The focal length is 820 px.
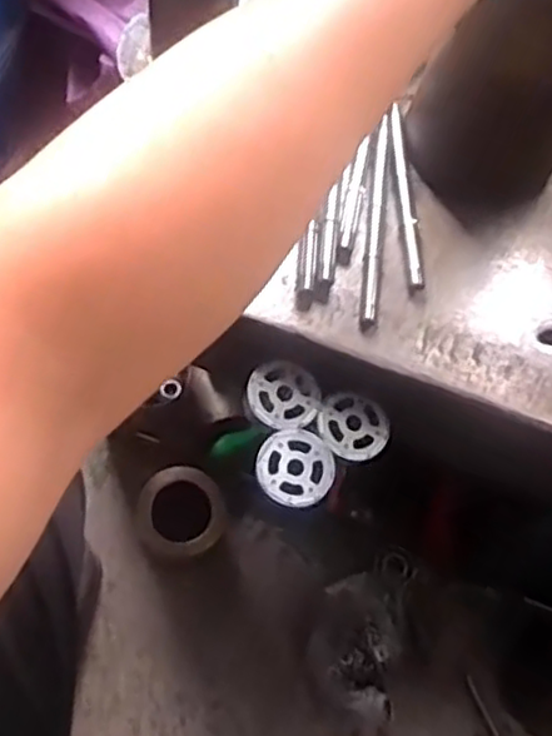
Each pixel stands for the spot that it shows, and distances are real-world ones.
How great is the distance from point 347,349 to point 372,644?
0.454m

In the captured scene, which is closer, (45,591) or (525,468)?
(45,591)

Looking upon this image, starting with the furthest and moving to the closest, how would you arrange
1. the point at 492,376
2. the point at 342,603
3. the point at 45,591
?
the point at 342,603, the point at 492,376, the point at 45,591

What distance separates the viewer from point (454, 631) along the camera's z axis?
918mm

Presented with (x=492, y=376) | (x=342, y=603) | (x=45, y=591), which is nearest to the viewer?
(x=45, y=591)

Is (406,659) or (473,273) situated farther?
(406,659)

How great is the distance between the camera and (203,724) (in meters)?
0.864

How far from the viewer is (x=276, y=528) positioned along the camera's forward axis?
923mm

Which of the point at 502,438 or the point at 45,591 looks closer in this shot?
the point at 45,591

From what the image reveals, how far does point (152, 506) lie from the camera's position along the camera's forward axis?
0.805 m

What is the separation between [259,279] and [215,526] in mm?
526

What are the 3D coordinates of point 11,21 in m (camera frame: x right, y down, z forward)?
(-0.317, -0.416, 0.949)

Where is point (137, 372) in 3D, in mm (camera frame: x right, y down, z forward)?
(-48, 2, 280)

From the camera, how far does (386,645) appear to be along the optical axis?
888mm

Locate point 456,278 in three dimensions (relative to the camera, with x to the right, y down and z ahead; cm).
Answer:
(12.4, -6.2, 58.1)

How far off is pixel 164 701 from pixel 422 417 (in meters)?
0.416

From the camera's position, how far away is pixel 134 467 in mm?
937

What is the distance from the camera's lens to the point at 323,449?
1.865 ft

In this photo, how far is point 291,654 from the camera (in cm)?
88.9

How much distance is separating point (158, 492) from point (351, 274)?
350 mm

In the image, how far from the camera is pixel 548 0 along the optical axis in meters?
0.407

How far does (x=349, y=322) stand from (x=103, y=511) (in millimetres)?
485

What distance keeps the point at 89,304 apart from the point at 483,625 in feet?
2.600
